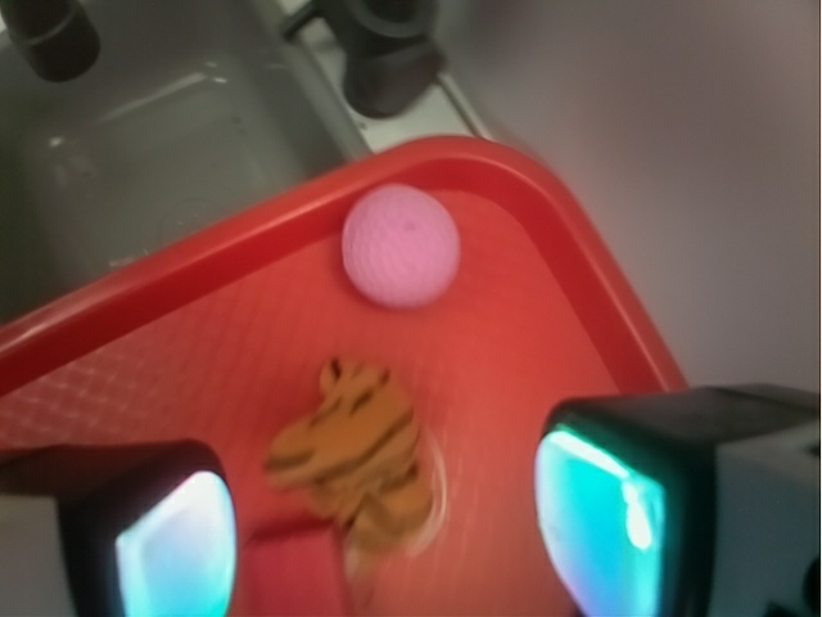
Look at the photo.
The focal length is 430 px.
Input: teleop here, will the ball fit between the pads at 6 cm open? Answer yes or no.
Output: Yes
